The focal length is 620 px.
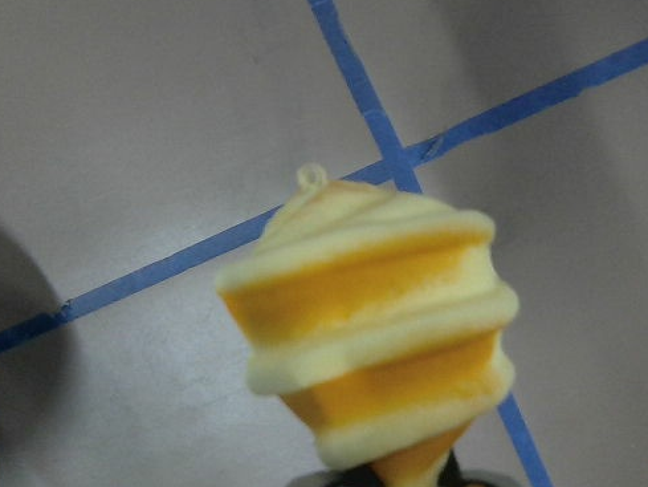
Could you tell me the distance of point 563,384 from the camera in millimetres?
301

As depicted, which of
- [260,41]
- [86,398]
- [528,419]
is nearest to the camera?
[260,41]

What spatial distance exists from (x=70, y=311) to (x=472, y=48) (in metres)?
0.23

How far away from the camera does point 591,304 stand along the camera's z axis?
0.29 metres

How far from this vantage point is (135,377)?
0.32m

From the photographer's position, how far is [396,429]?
0.387ft

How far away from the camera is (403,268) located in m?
0.12

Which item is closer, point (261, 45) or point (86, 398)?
point (261, 45)

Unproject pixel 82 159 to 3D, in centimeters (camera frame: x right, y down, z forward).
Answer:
(-11.3, -3.9, 29.1)

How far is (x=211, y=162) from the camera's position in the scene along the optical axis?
0.29m

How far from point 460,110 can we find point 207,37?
0.12m

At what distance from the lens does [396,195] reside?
132 mm

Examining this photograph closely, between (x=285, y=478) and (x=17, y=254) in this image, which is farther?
(x=285, y=478)

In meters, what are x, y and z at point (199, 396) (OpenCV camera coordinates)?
(-0.064, 0.078, 0.322)

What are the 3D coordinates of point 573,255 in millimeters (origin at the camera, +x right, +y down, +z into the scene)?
(115, 6, 282)

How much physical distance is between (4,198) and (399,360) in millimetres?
253

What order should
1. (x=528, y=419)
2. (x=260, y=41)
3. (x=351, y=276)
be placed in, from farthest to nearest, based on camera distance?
(x=528, y=419) → (x=260, y=41) → (x=351, y=276)

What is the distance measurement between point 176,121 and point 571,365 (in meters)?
0.22

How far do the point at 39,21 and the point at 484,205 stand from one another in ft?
0.71

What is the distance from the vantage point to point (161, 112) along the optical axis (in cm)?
28.1

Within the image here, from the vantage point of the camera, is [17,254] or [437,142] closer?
[437,142]

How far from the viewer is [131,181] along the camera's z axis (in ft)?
0.96

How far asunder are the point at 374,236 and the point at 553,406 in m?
0.23
